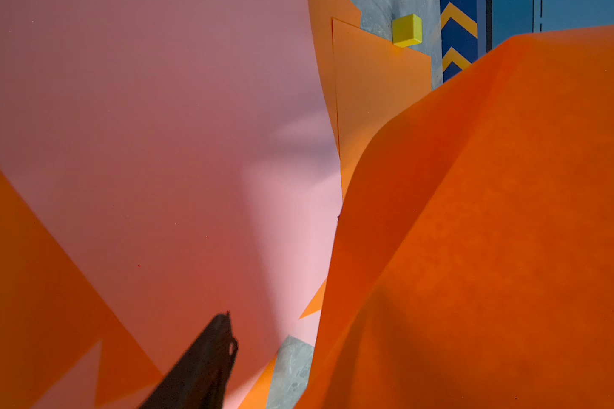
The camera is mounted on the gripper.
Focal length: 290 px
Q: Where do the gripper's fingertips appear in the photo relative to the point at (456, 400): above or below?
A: The gripper's fingertips appear above the point at (456, 400) in the photo.
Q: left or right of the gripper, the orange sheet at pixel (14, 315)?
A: My answer: left.
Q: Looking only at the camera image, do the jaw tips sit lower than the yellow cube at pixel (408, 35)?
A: Yes.
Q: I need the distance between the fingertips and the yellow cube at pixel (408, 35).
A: About 36.8 cm straight-line.
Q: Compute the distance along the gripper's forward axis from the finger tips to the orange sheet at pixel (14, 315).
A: Approx. 1.7 cm.
